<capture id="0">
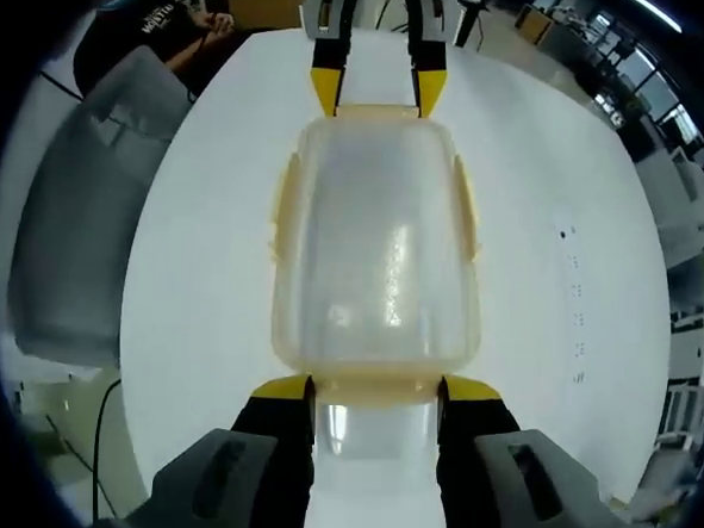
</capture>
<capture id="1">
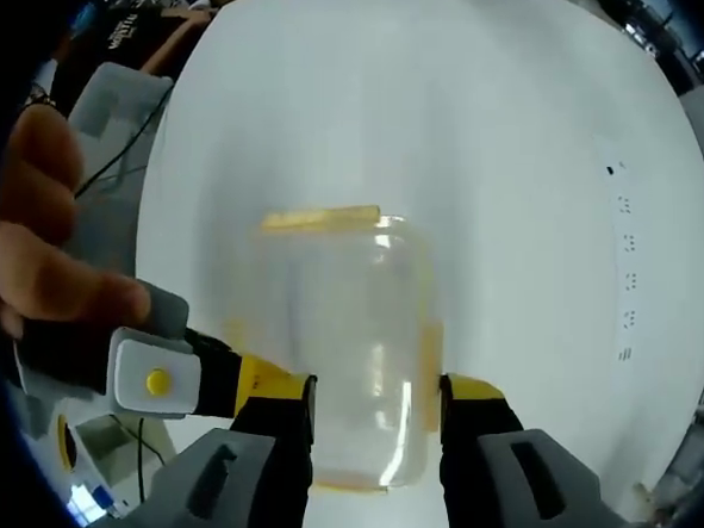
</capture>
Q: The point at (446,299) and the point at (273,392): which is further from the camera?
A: The point at (446,299), I'd say.
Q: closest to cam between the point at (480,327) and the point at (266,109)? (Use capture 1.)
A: The point at (480,327) is closer to the camera.
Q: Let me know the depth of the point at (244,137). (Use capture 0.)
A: 27.5 cm, roughly.
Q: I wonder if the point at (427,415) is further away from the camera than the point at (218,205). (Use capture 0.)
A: No
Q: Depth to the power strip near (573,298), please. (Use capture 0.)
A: Depth: 23.8 cm.
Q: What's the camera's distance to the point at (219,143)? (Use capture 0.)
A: Maybe 27.2 cm.
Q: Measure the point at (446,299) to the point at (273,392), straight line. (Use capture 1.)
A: Just about 13.8 cm.
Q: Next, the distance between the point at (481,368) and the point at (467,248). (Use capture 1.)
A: Somewhere around 9.8 cm.
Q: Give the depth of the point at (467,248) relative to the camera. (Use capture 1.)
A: 17.8 cm, roughly.
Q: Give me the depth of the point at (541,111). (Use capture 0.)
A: About 34.6 cm from the camera.
